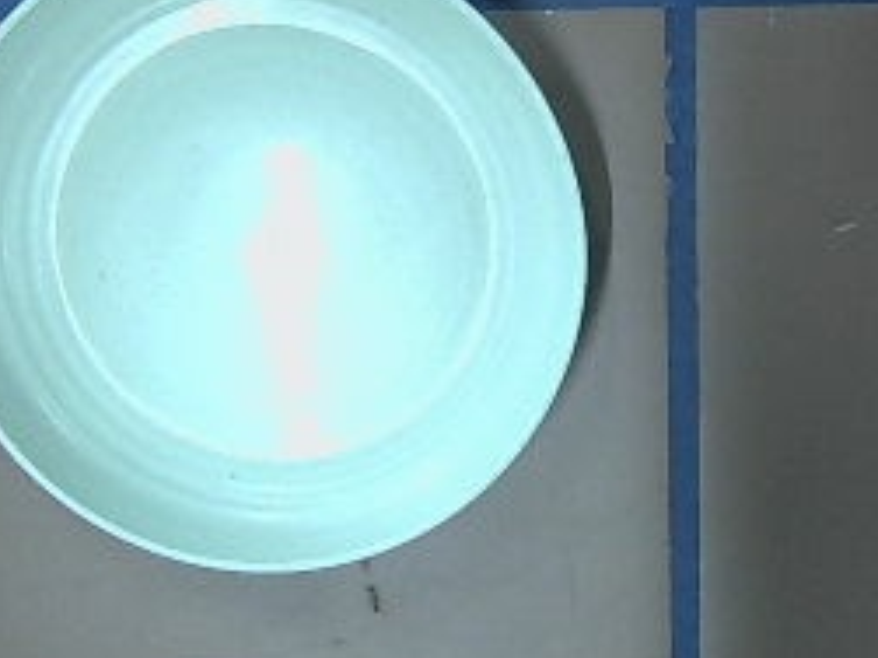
<question>Hey, how wide's the pale mint-green plate at pixel (260, 243)? I need it in cm. Round it. Number only.</question>
<answer>20</answer>
